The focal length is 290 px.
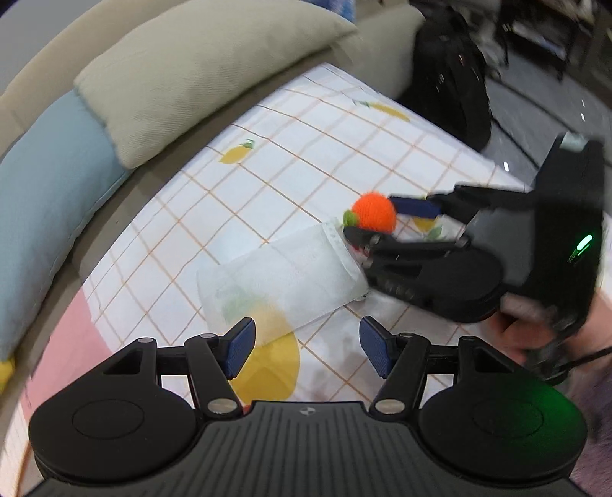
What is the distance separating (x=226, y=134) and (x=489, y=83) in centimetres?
118.0

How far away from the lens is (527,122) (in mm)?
763

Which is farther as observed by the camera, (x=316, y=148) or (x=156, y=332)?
(x=316, y=148)

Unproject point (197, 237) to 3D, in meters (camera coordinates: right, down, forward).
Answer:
(-0.113, -0.019, 0.280)

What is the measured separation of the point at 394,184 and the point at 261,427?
26.2 centimetres

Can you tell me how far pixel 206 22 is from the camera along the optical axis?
0.325 meters

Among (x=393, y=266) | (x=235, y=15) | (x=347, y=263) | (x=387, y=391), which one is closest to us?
(x=387, y=391)

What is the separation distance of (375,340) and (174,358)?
80 mm

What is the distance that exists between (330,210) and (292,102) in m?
0.188

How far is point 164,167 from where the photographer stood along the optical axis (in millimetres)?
348

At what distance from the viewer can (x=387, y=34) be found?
50.2cm

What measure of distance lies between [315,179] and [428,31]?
62.1cm

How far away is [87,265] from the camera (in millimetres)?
324

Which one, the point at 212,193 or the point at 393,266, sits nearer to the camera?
the point at 393,266

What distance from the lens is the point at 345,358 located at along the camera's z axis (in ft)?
0.700

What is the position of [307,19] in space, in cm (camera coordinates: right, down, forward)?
(0.1, -38.2, 34.2)

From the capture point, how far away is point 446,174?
26.7cm

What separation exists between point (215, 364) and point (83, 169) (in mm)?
369

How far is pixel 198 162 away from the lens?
12.89 inches

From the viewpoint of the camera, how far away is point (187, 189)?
311mm

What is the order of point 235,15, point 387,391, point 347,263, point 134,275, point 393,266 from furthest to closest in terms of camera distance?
point 235,15 > point 134,275 > point 347,263 > point 393,266 > point 387,391

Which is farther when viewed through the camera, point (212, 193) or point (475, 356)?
point (212, 193)

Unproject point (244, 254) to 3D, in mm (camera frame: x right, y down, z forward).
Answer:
(-59, -2, 264)
